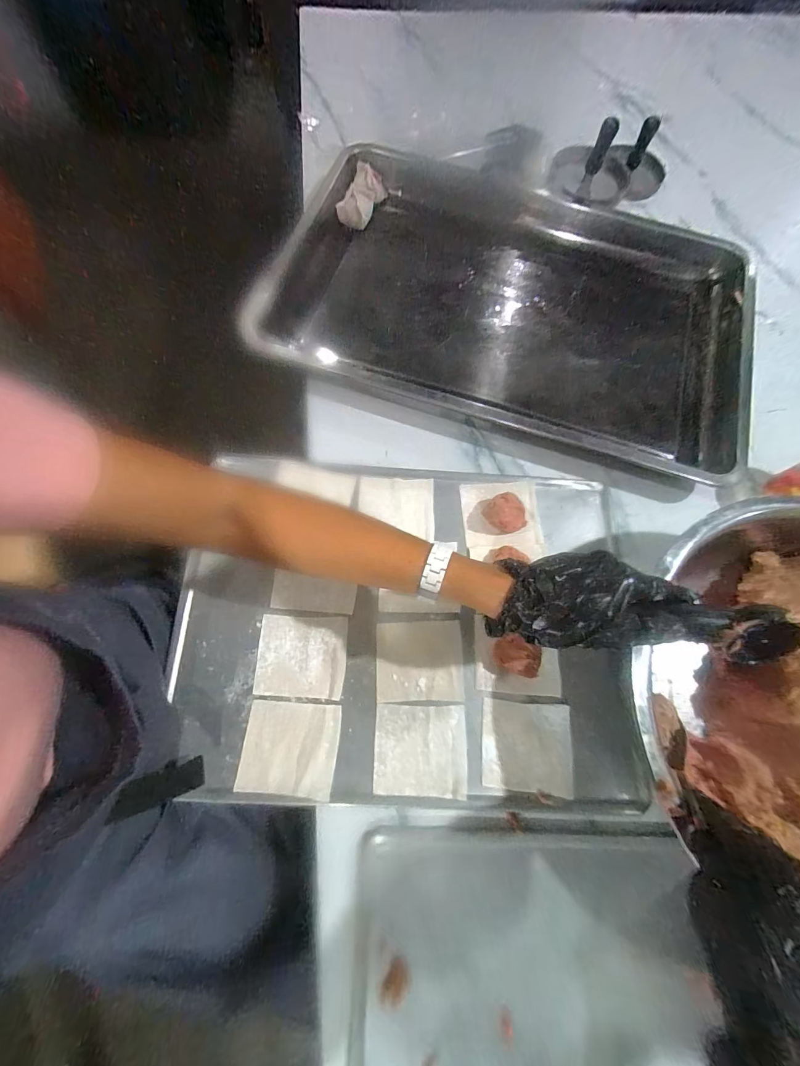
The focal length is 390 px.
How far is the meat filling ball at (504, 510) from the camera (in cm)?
42.6
